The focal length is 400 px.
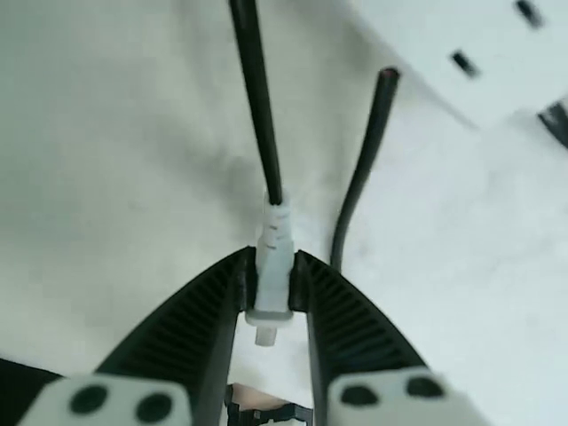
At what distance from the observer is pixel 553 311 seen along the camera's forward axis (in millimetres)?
158

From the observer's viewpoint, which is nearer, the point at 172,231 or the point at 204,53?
the point at 204,53

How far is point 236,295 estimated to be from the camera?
116mm

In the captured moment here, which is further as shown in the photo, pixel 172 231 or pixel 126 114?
pixel 172 231

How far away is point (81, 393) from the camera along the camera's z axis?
74 mm

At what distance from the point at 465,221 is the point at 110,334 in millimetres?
165

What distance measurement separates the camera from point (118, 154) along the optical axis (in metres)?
0.122

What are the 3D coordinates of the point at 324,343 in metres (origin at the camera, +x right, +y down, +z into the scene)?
(0.007, 0.030, 0.092)

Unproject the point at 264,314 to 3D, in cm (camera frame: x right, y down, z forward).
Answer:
(-0.9, 3.2, 12.7)

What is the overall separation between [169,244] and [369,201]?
7.4cm

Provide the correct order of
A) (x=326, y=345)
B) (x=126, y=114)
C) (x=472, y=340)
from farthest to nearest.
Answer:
(x=472, y=340) → (x=126, y=114) → (x=326, y=345)

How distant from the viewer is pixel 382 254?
0.143 meters

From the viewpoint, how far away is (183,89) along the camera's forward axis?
0.106 meters

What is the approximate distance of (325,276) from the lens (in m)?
0.117

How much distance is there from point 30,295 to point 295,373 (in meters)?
0.129

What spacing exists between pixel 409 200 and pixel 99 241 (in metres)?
0.112

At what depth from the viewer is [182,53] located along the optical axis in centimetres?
10.0

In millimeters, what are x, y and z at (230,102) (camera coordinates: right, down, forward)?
(-17, -30, 108)

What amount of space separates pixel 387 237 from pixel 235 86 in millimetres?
71

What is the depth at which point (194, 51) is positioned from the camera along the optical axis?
9.9 cm

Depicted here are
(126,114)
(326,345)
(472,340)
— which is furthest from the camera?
(472,340)

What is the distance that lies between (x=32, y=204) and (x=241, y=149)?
79mm

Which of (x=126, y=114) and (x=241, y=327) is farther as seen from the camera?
(x=241, y=327)
